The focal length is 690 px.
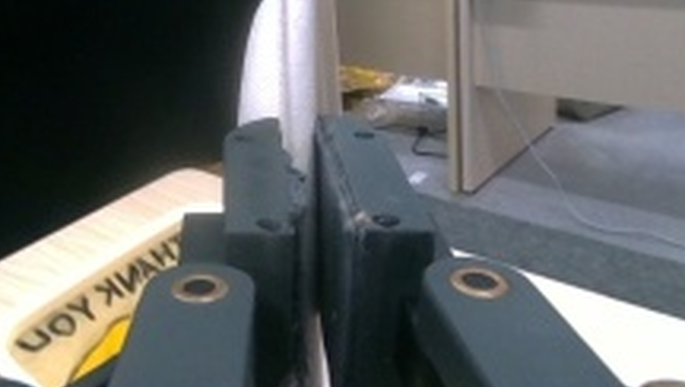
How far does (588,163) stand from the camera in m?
2.162

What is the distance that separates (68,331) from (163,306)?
0.319 metres

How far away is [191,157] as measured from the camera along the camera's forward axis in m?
1.691

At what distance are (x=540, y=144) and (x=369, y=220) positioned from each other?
2.301m

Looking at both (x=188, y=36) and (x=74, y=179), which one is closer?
(x=74, y=179)

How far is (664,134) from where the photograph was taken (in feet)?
7.534

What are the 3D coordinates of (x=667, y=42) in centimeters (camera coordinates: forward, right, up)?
(156.8, 68.5, 32.7)

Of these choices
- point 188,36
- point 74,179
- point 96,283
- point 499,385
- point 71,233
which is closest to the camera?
point 499,385

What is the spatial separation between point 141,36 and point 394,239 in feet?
5.001

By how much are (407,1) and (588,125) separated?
2.809ft

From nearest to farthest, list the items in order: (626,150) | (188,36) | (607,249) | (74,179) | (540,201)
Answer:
(74,179), (188,36), (607,249), (540,201), (626,150)

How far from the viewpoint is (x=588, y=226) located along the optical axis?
1.870 metres

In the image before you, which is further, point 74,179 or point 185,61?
point 185,61

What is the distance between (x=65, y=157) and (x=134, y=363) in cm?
144.7

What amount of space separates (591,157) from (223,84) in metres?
1.193

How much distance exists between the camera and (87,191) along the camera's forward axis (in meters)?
1.451

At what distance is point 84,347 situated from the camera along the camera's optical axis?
1.191 ft

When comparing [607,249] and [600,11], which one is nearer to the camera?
[600,11]

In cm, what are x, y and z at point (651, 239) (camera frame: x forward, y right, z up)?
(181.0, 73.2, -10.3)

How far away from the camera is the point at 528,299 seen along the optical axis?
0.243 feet

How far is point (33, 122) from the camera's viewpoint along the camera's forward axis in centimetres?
130.7

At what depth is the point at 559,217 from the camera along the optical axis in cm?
191.7

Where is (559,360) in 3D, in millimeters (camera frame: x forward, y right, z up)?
(66, 19, -14)
